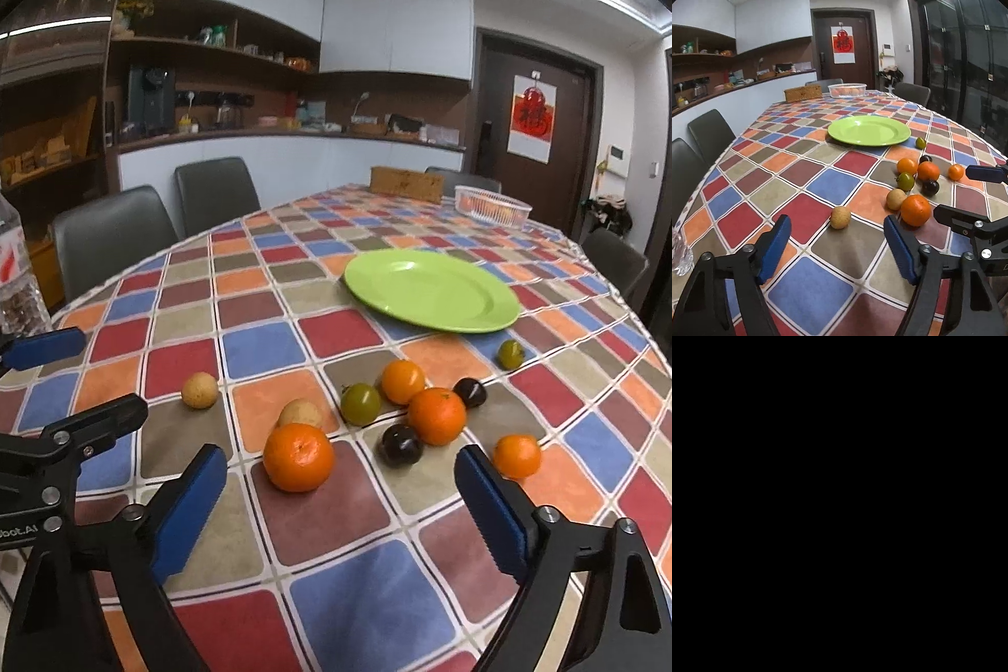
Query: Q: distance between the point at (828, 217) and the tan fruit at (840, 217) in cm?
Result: approx. 3.0 centimeters
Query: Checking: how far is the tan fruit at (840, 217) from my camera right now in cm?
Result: approx. 17.6 centimeters
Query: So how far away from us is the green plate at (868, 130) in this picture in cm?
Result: approx. 42.5 centimeters
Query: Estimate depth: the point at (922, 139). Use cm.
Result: approx. 32.9 centimeters
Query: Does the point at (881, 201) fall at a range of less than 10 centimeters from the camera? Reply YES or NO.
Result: NO
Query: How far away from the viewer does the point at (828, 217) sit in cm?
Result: approx. 20.1 centimeters
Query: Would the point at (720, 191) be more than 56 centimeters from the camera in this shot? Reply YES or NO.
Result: NO
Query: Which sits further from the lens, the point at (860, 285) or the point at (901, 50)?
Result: the point at (901, 50)
